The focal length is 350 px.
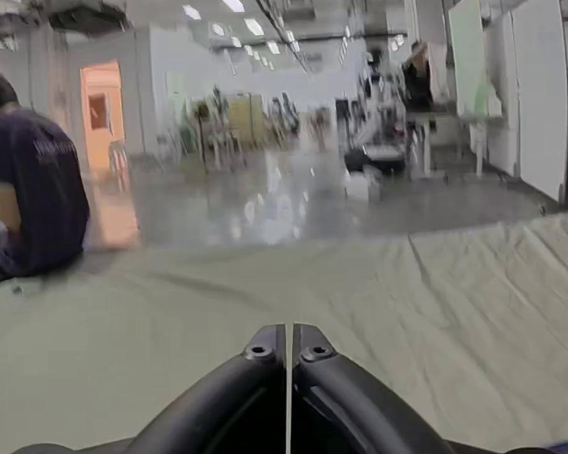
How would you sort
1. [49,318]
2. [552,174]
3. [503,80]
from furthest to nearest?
[503,80] > [552,174] > [49,318]

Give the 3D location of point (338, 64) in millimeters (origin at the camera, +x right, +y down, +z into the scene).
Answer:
(1119, -3279, 6635)

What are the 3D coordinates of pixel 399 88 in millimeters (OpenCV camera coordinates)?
(1359, -1589, 3772)

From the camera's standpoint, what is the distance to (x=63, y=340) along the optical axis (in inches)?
24.33

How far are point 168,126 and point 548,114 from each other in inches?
250.93

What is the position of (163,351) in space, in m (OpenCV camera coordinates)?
(-0.212, 0.227, 0.594)

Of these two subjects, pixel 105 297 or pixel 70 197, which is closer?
pixel 105 297

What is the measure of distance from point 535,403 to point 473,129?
182.08 inches

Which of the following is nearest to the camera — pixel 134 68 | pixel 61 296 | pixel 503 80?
pixel 61 296

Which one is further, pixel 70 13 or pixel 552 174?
pixel 70 13

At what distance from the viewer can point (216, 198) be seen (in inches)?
153.66

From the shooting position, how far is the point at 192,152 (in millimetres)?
6679

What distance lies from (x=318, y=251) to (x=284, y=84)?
6339 millimetres

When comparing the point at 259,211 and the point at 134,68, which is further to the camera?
the point at 134,68

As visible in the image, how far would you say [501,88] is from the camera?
3220mm

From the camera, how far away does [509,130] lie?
322.0cm

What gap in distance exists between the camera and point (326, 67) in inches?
263.03

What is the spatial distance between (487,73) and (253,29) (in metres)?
5.194

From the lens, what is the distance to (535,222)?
96.4cm

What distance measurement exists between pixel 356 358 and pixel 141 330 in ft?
1.356

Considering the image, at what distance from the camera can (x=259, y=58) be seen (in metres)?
6.845

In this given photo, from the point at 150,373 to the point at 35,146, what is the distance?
0.722 m

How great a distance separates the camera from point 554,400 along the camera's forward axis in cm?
36.2
